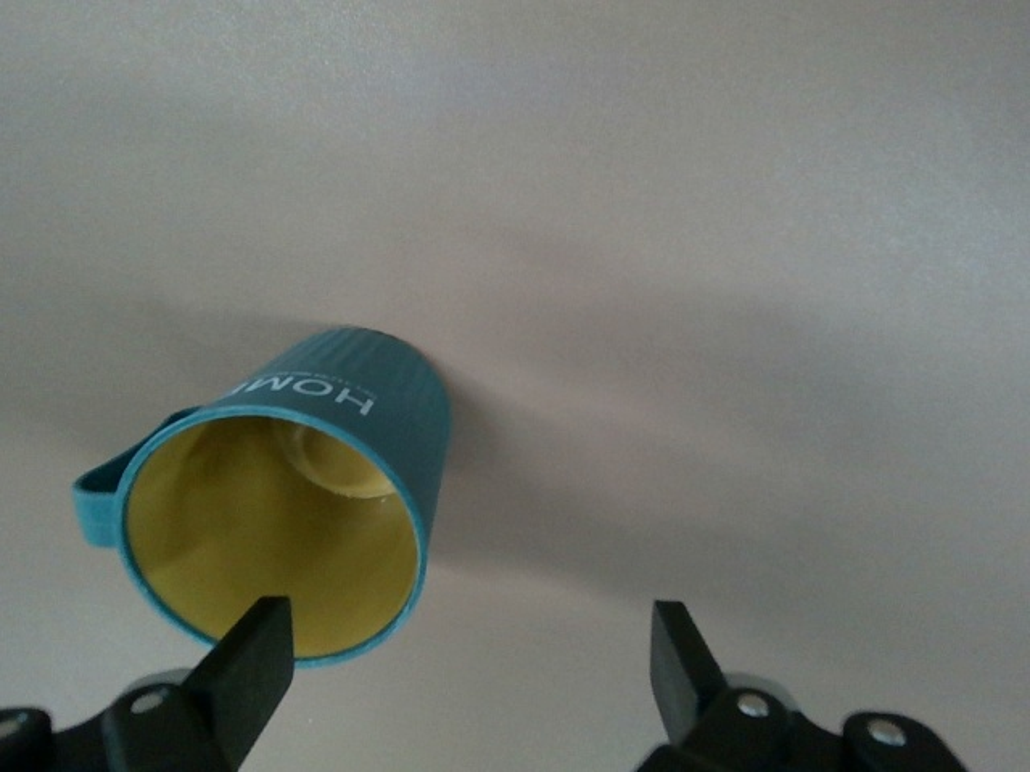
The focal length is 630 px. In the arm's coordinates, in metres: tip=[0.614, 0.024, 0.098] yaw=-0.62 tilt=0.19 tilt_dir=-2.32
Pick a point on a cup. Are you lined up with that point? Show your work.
Cup: at (308, 484)
Where the gripper would land: (496, 457)
Gap right in the picture ≈ -0.078 m
Gap up in the picture ≈ -0.009 m
Picture right, in the arm's axes = (cos(yaw), sin(yaw)) = (cos(-0.62), sin(-0.62)) = (0.814, -0.581)
Picture up, in the arm's axes = (-sin(yaw), cos(yaw)) = (0.581, 0.814)
Move = gap right × picture right + gap up × picture up = -0.078 × (0.814, -0.581) + (-0.009) × (0.581, 0.814) = (-0.069, 0.038) m
Goal = tip + move = (0.614, 0.024) + (-0.069, 0.038) = (0.545, 0.062) m
Length of the move = √((-0.069)² + 0.038²) = 0.079 m
Lined up (within 0.02 m)? 0.079 ≥ 0.02, so no
